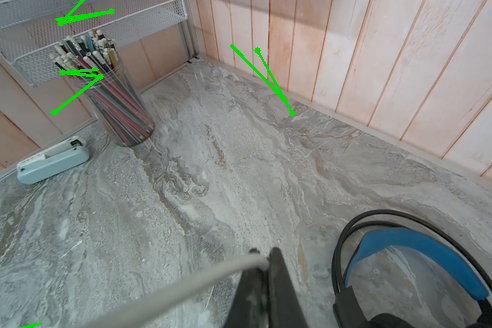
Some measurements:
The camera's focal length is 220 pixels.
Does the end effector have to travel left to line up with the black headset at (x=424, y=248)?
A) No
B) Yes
A
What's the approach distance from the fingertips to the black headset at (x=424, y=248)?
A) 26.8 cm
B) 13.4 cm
B
